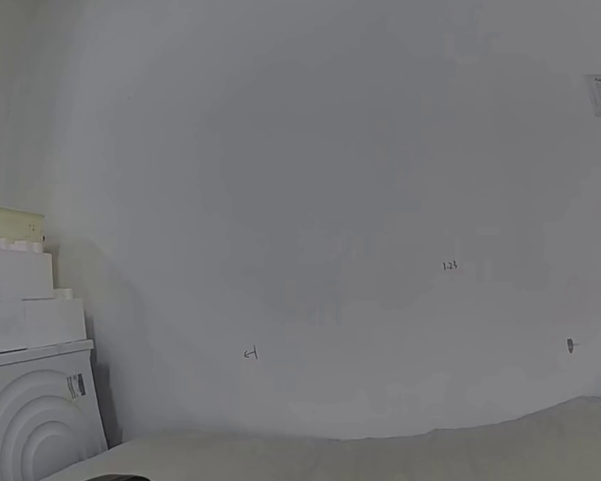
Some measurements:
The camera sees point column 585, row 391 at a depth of 0.910 meters.
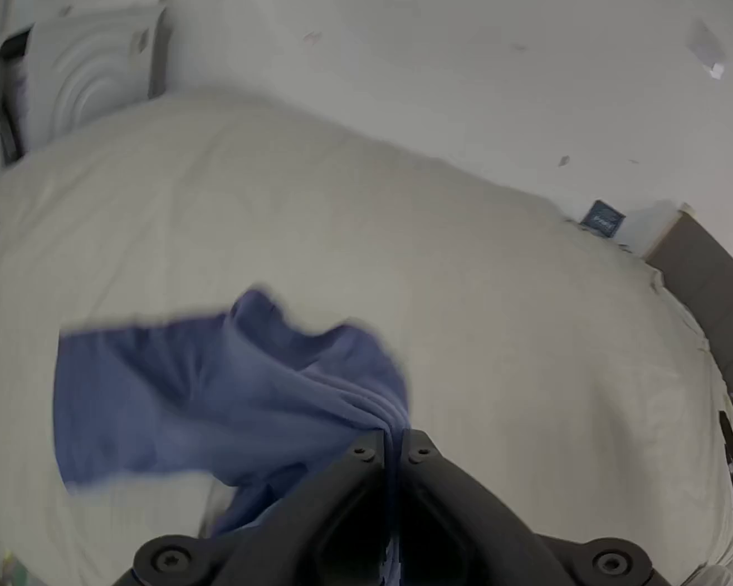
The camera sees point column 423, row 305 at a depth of 0.422 meters.
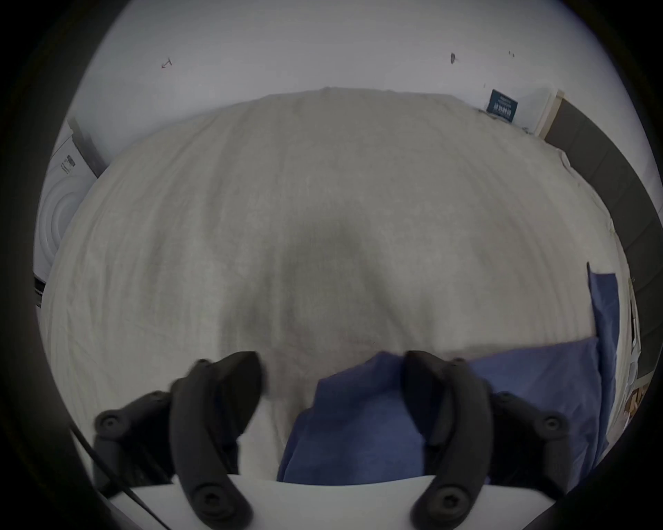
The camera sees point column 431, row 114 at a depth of 0.320 meters.
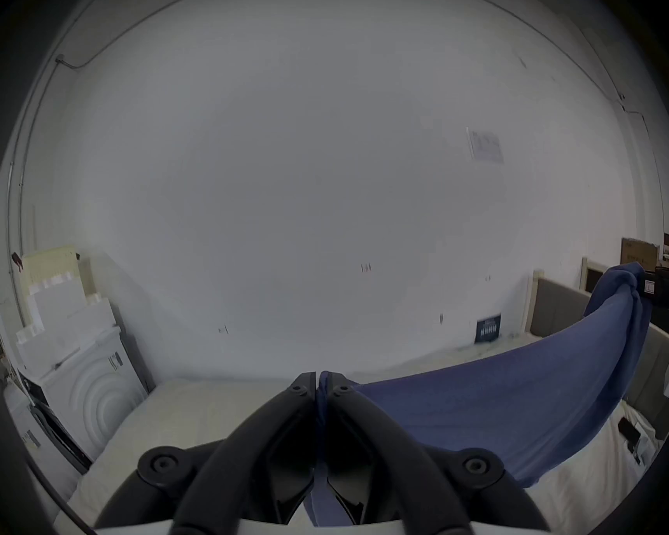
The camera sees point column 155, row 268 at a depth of 0.795 meters.
